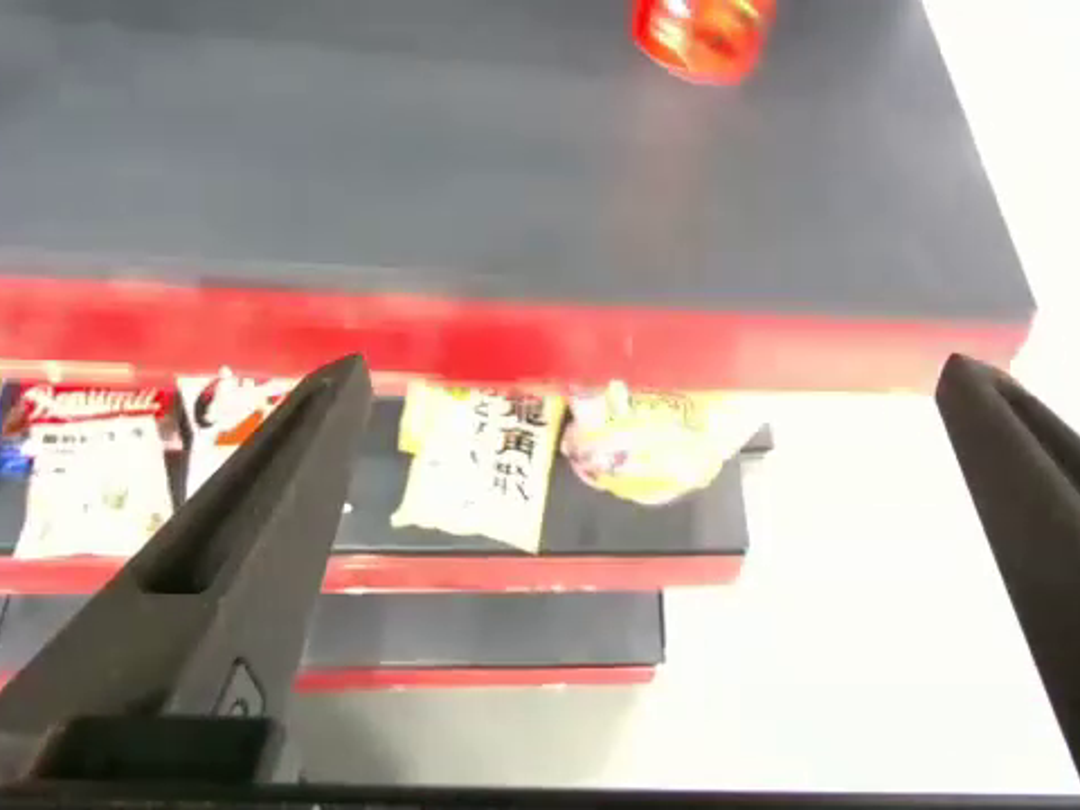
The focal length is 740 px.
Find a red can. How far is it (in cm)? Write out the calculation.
Position in the image: (703, 34)
Edge pixels: (635, 42), (763, 42)
Apparent span = 763 − 635 = 128 px
Physical span ≈ 6.5 cm
Depth = focal length × physical span / apparent span = 740 × 6.5 / 128 = 37.6 cm
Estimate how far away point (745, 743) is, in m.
1.120
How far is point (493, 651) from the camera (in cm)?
102.8
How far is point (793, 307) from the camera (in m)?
0.322
